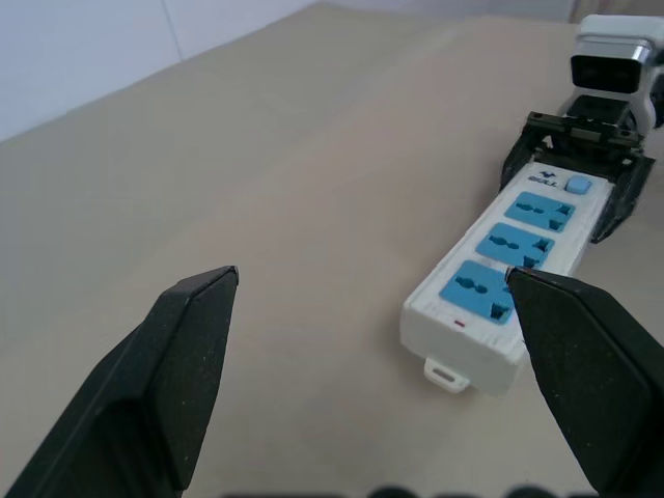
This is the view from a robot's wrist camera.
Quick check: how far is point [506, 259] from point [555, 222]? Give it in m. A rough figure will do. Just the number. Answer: 0.05
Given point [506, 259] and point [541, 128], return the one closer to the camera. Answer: point [506, 259]
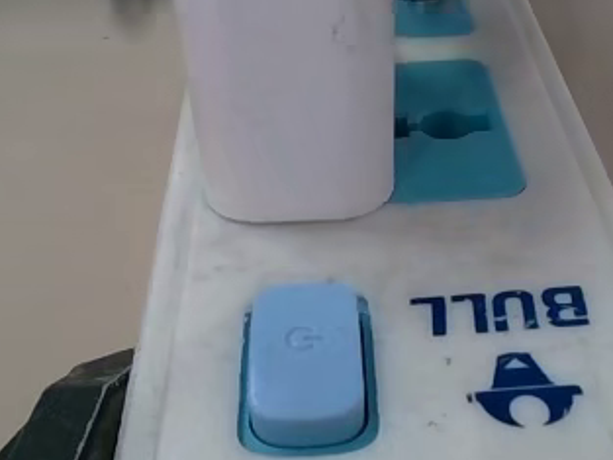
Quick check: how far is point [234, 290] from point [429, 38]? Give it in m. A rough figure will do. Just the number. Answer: 0.06
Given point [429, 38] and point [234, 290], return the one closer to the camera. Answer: point [234, 290]
